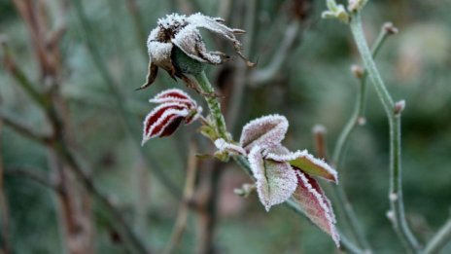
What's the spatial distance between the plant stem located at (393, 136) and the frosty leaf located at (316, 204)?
Close to 6.8 cm.
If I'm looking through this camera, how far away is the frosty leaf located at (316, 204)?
Maybe 37.5 cm.
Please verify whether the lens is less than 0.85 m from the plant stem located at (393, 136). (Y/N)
Y
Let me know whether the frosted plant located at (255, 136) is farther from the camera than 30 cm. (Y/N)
Y
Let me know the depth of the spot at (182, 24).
Roughly 36.7 cm.
